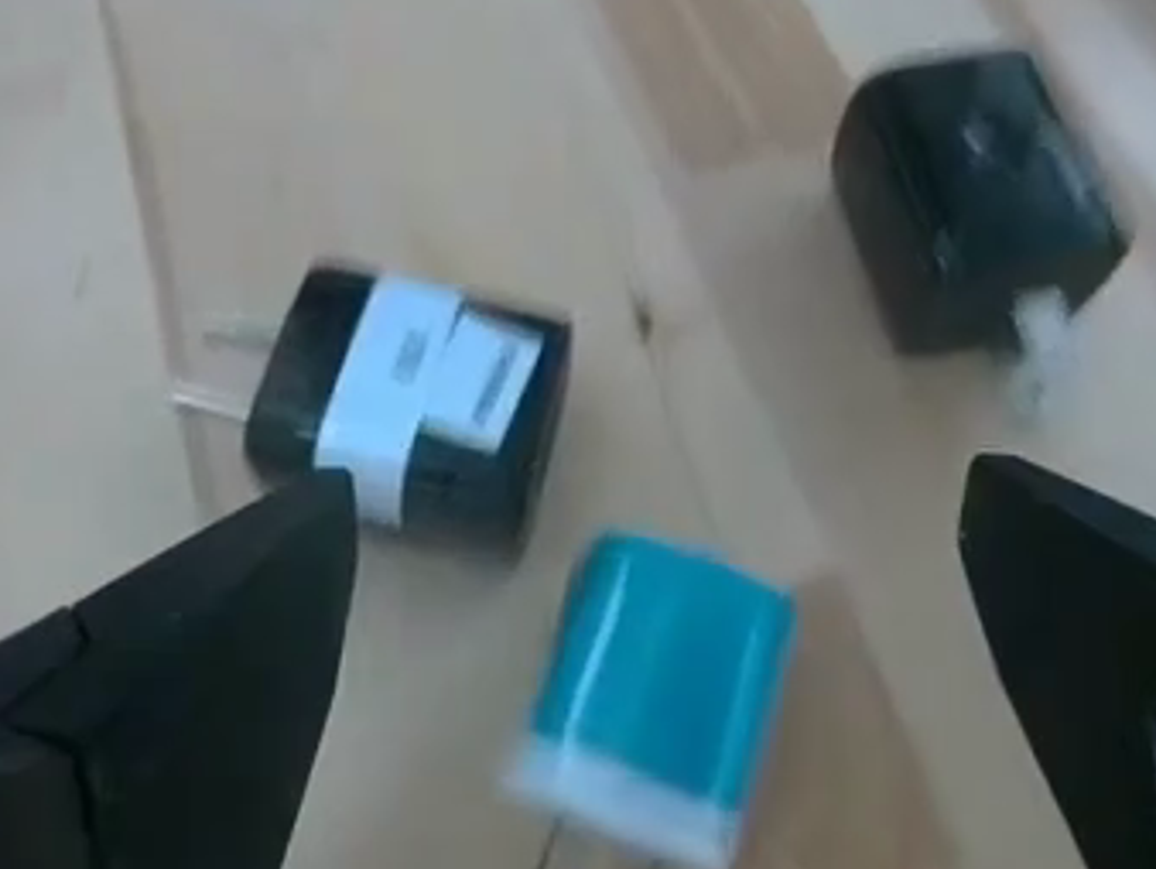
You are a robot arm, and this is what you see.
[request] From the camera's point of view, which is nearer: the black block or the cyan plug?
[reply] The cyan plug.
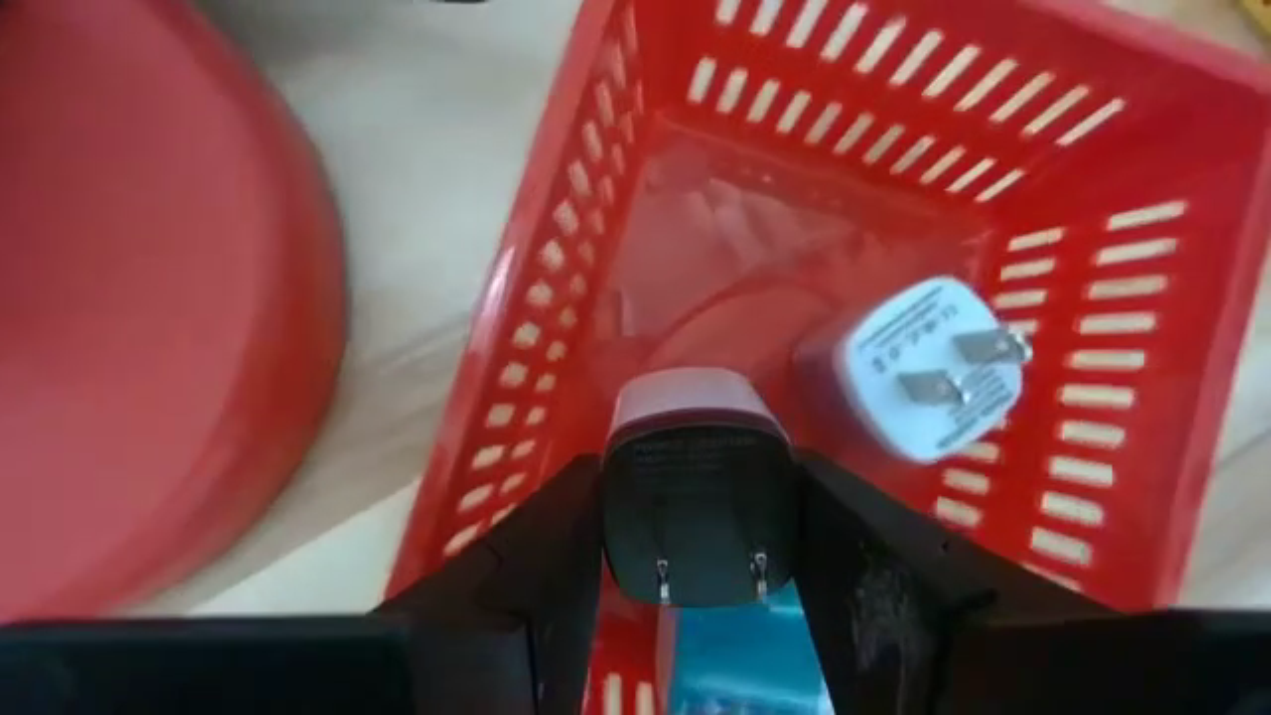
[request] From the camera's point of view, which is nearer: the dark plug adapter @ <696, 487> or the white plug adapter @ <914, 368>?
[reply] The dark plug adapter.
